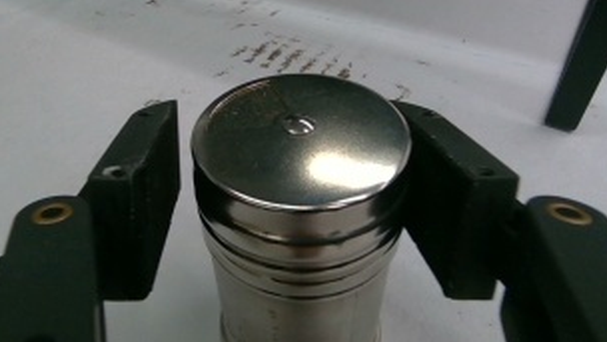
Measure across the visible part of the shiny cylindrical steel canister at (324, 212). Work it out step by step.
True size ≈ 3.4 cm
Edges: (200, 212), (398, 212)
Apparent size = 398 - 200 = 198 px
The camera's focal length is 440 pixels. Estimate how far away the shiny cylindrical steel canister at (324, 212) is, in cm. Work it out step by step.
Distance = focal length * true size / apparent size = 440 * 3.4 / 198 = 7.6 cm
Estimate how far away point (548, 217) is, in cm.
6.3
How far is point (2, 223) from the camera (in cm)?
17.1
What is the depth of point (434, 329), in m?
0.126
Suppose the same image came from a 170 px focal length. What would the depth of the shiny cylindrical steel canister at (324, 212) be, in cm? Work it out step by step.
Distance = focal length * true size / apparent size = 170 * 3.4 / 198 = 2.9 cm
